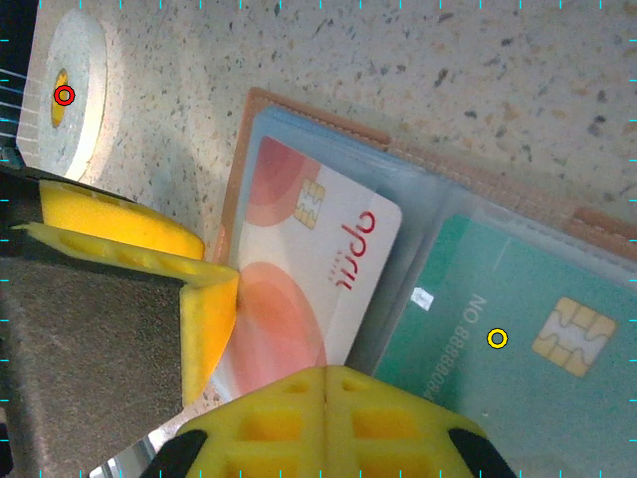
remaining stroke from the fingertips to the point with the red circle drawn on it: 22.0 cm
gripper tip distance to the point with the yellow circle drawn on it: 4.1 cm
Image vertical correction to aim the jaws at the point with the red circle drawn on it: up
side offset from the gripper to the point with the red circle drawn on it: 18.2 cm left
